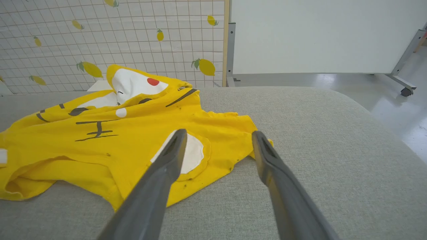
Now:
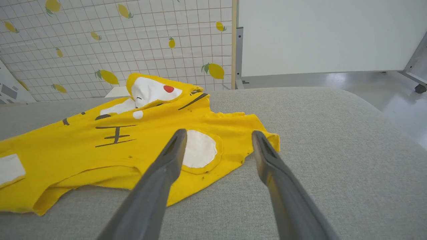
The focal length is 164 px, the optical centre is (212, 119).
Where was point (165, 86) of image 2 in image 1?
[149, 79]
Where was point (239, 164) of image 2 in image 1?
[227, 171]
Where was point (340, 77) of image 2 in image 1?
[330, 78]
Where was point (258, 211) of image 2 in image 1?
[245, 226]
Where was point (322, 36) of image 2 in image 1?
[314, 36]
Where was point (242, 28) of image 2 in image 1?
[234, 23]
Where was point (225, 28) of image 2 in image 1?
[216, 22]
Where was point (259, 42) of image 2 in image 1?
[251, 39]
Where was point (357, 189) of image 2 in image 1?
[352, 199]
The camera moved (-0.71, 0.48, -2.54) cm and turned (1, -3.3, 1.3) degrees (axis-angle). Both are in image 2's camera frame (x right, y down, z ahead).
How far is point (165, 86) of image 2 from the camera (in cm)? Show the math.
In image 1: (149, 79)
Lens distortion: small
With the camera's turn undone = (149, 79) rotated by (-1, 3.3, -1.3) degrees = (159, 84)
Shift in x = 159 - 165 = -6 px, too small to triangulate
Estimated depth: about 32.8 cm
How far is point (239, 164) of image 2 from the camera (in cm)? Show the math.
In image 1: (227, 171)
Lens distortion: small
With the camera's turn undone = (227, 171) rotated by (-1, 3.3, -1.3) degrees = (238, 174)
Shift in y = 174 - 164 = 10 px
Pixels from centre = 174 - 119 = 55 px
Depth = (focal length * move down - pixels from centre * move ahead) / shift = (164 * 0.48 - 55 * (-2.54)) / 10 = (78.72 - (-139.7)) / 10 = 218.42 / 10 = 21.8 cm
